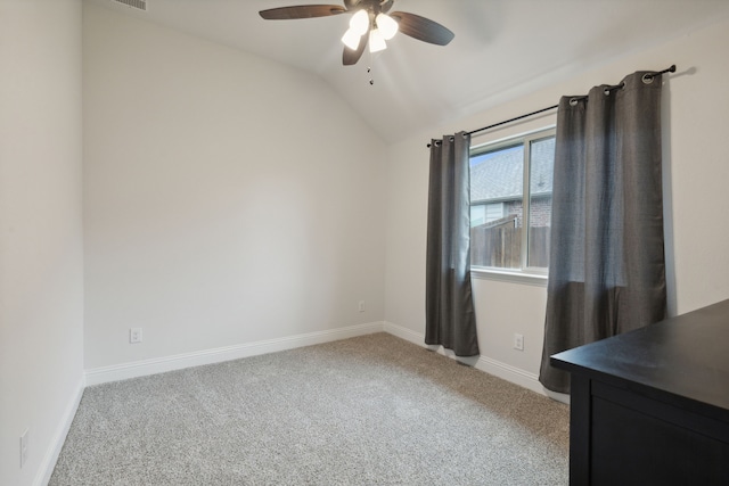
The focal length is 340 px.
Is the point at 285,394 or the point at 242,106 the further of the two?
the point at 242,106

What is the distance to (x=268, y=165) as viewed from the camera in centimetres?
320

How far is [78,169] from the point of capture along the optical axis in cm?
229

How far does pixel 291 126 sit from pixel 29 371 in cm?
266

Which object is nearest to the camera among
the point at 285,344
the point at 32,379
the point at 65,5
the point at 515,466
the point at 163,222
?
the point at 32,379

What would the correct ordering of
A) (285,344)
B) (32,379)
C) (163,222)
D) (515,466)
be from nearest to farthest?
(32,379) < (515,466) < (163,222) < (285,344)

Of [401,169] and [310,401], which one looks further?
[401,169]

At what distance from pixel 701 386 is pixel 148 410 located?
103 inches

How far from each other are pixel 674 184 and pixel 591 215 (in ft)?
1.31

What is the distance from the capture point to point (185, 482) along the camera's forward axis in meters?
1.52

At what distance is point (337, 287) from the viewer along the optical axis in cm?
366

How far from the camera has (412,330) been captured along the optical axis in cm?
358

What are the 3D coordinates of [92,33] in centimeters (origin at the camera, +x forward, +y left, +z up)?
(244, 197, 152)

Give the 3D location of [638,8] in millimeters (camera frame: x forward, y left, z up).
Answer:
(1752, -1425, 1220)

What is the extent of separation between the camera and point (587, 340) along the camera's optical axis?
6.66ft

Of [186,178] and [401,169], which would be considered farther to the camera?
[401,169]

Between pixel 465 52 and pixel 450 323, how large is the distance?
2198mm

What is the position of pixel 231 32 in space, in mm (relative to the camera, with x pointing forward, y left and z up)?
(2787, 1098, 1743)

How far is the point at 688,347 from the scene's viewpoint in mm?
870

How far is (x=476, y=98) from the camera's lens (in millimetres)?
2766

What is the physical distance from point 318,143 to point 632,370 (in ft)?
10.7

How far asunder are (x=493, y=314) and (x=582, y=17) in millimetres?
2065

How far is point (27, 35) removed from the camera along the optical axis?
1377 millimetres
